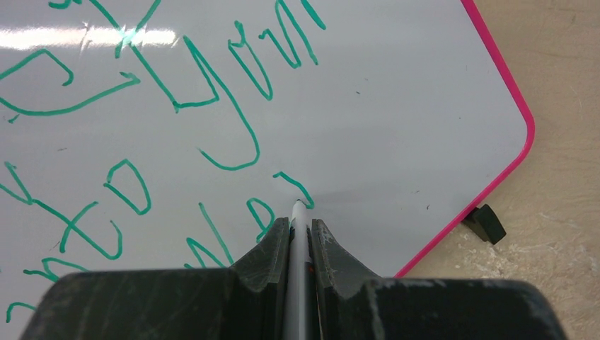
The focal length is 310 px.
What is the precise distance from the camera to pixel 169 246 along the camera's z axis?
0.18m

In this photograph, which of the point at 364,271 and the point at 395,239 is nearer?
the point at 364,271

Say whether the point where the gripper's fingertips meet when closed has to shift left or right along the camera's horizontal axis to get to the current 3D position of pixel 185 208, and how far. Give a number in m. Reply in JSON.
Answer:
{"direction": "left", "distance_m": 0.066}

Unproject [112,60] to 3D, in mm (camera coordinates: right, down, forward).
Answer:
(-92, -54, 144)

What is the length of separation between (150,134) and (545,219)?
27.8 centimetres

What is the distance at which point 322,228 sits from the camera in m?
0.13

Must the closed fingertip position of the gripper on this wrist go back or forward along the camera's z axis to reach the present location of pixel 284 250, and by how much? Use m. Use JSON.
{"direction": "back", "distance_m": 0.047}

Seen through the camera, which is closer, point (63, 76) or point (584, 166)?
point (63, 76)

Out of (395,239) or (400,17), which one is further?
(395,239)

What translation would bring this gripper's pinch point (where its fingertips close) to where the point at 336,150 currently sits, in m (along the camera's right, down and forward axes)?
(0.020, -0.040, 0.035)

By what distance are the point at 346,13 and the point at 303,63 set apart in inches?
1.45

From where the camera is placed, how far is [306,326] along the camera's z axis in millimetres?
82

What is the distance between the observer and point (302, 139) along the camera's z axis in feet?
0.57

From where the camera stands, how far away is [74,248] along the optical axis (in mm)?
166

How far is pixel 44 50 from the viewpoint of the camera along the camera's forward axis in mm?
137

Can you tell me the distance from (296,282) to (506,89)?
0.19 m

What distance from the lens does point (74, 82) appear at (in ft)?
0.47

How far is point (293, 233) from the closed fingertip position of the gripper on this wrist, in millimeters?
19

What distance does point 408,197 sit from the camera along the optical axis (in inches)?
8.09

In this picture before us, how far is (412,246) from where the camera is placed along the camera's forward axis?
0.700ft

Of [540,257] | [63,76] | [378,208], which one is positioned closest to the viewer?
[63,76]

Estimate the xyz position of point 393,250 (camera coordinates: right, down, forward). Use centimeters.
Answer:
(6.1, 5.3, 21.3)

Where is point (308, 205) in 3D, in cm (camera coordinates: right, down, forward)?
(0.2, 2.0, 19.2)

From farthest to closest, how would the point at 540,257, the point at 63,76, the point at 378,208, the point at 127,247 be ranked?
1. the point at 540,257
2. the point at 378,208
3. the point at 127,247
4. the point at 63,76

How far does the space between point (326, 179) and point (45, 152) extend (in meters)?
0.15

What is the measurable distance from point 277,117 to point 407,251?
13.0 centimetres

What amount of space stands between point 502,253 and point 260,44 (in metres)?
0.23
